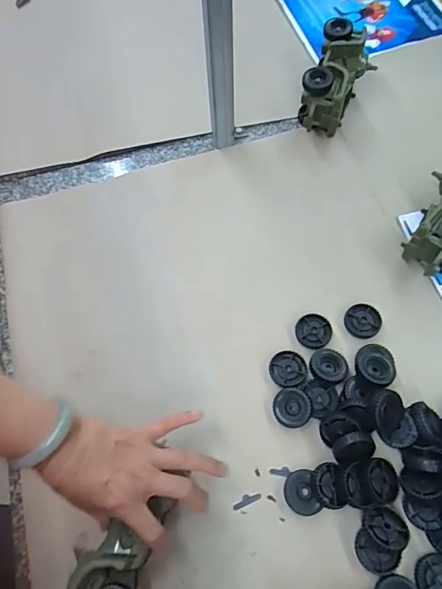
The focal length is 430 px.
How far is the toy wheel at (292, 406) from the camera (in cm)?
48.7
